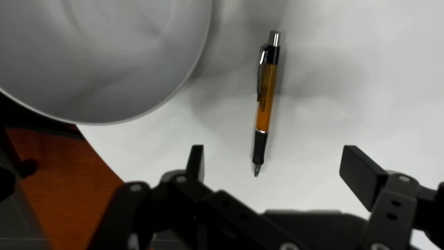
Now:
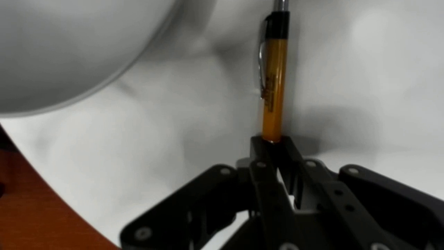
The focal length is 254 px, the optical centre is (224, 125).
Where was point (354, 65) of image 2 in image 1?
[325, 76]
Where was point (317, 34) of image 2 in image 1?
[298, 55]
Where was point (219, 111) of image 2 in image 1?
[229, 108]
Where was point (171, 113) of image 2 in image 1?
[195, 109]
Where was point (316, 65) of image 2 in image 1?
[298, 76]
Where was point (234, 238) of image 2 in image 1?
on the gripper
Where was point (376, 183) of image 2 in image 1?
on the gripper
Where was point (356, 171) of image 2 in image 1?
on the gripper
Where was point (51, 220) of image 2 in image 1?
[79, 193]
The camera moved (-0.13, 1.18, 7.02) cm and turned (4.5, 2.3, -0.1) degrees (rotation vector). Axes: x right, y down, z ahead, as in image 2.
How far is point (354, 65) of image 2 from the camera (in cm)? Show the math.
Same point in image 1: (325, 76)
Lens distortion: small
Corrected for the turn = (325, 76) rotated by (-4.5, -2.3, 0.1) degrees = (312, 97)
Disparity in x = 312 − 354 = -42 px
Pixels from centre = 312 − 224 = 88 px
Depth = (focal length × move right − pixels from centre × move ahead) ÷ disparity = (254 × (-0.13) − 88 × 7.02) ÷ (-42) = (-33.02 − 617.76) ÷ (-42) = -650.78 ÷ (-42) = 15.5 cm
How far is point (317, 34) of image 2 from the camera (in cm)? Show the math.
Same point in image 1: (298, 55)
Lens distortion: small
Corrected for the turn = (298, 55) rotated by (-4.5, -2.3, 0.1) degrees = (286, 77)
Disparity in y = 77 − 34 = 43 px
Pixels from centre = 77 − 125 = -48 px
Depth = (focal length × move down − pixels from centre × move ahead) ÷ disparity = (254 × 1.18 − (-48) × 7.02) ÷ 43 = (299.72 − (-336.96)) ÷ 43 = 636.68 ÷ 43 = 14.8 cm
